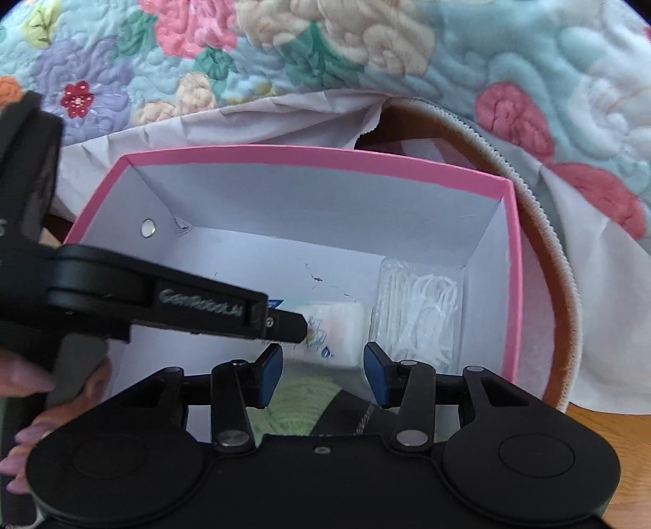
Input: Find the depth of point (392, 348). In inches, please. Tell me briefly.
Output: 7.6 inches, roughly.
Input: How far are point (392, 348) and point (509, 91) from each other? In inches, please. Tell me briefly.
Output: About 6.5 inches apart.
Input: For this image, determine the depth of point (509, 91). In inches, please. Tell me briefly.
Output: The camera is 3.6 inches from point (509, 91).
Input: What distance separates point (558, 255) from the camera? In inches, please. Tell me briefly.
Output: Roughly 5.0 inches.
